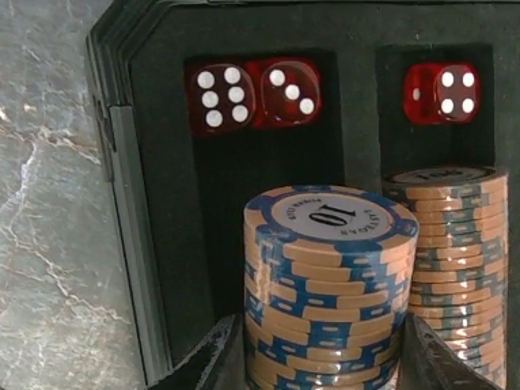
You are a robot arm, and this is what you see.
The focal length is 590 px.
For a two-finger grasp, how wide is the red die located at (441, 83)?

Approximately 0.022 m.

